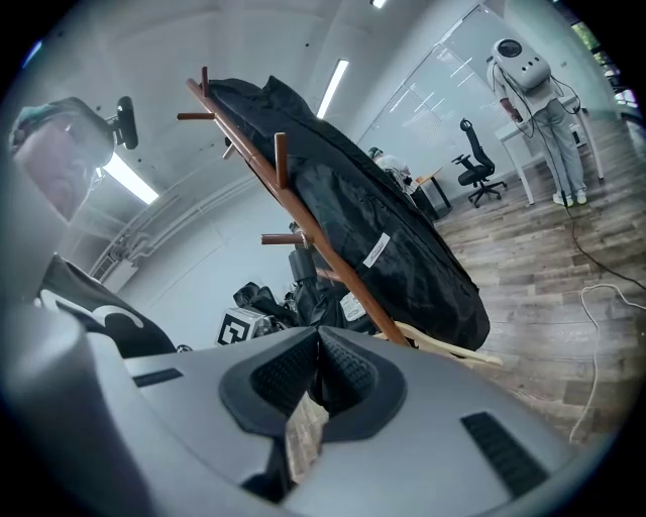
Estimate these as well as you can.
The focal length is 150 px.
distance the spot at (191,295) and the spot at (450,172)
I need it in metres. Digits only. 5.42
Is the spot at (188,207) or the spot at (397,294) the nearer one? spot at (397,294)
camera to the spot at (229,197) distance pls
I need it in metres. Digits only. 2.74
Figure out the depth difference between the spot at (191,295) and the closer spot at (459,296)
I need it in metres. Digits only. 2.16
